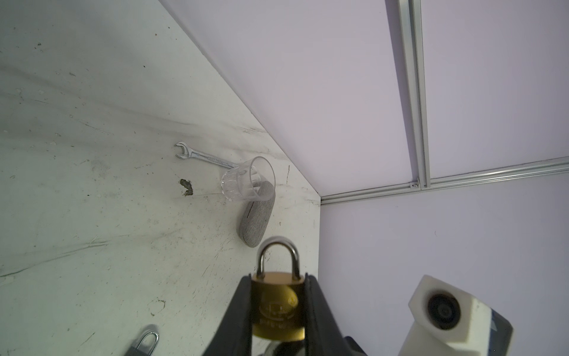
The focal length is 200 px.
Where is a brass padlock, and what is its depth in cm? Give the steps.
Pixel: (277, 288)
Endpoints: (251, 289), (303, 288)
Size in pixels = sqrt((303 - 251)^2 + (289 - 288)^2) = 52 px
True size ≈ 2.2 cm
Distance from the camera = focal length * true size / size in pixels = 200 * 2.2 / 52 = 8.5 cm
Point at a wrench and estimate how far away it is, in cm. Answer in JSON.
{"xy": [190, 153], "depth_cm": 36.8}
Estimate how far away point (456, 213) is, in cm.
64.3
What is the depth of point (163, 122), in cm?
34.0
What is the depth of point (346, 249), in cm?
77.2
